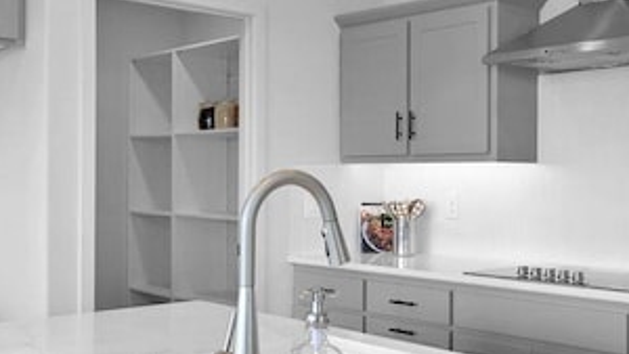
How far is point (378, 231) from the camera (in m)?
4.414
